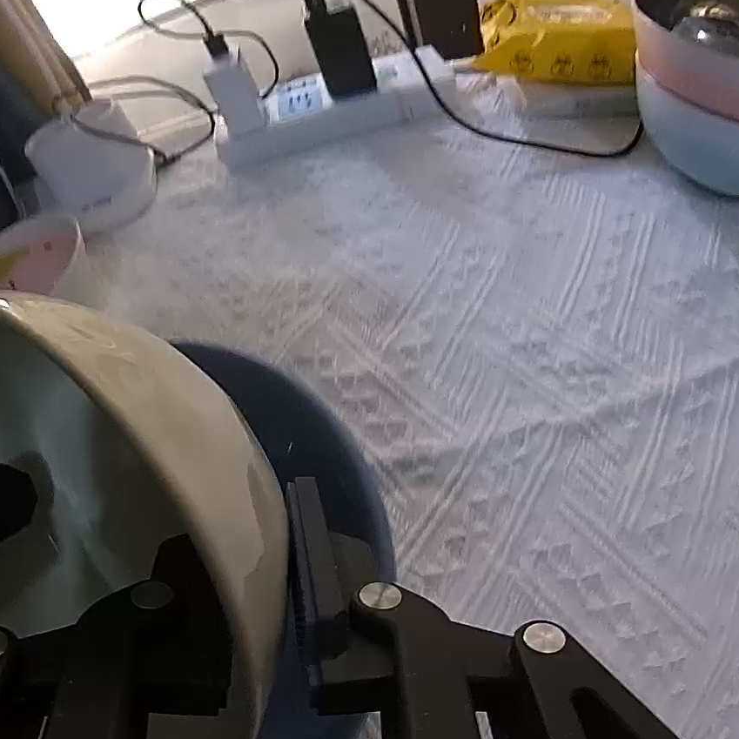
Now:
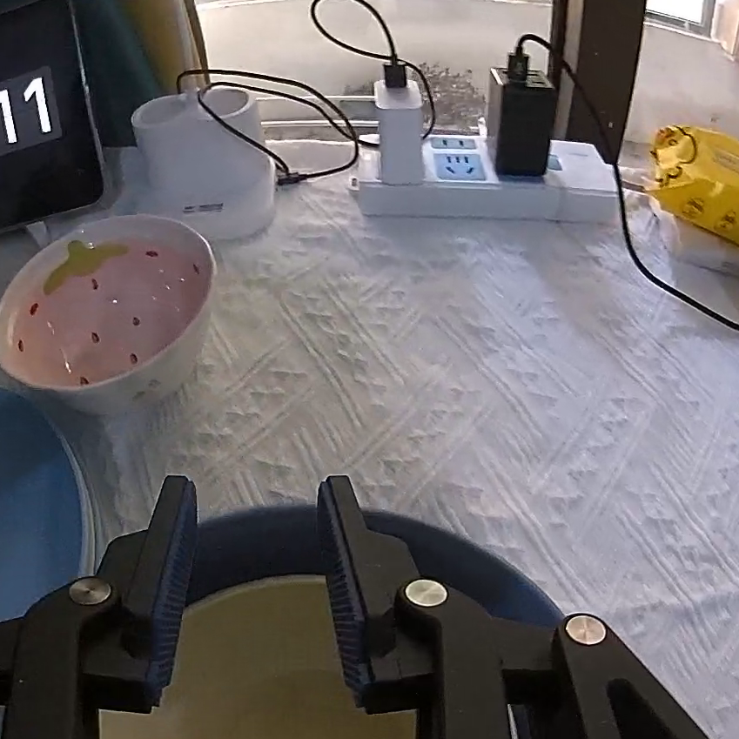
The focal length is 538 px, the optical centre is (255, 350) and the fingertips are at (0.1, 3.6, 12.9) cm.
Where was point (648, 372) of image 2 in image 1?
[501, 219]
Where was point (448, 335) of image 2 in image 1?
[300, 241]
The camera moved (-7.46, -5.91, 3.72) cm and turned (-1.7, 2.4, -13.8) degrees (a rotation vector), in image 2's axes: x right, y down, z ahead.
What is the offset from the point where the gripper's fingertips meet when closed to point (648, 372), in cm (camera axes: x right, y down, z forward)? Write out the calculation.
Same point in image 1: (501, 219)
Lens distortion: too large to triangulate
Depth by eye ≈ 23.3 cm
Right of the camera ≈ 21.2 cm
Down from the camera ≈ 1.2 cm
From the fingertips = (right, down, depth) − fingertips = (21.2, 1.2, 23.3) − (0.1, 3.6, 12.9) = (21.1, -2.4, 10.4) cm
Would the fingertips close on that exact spot? no
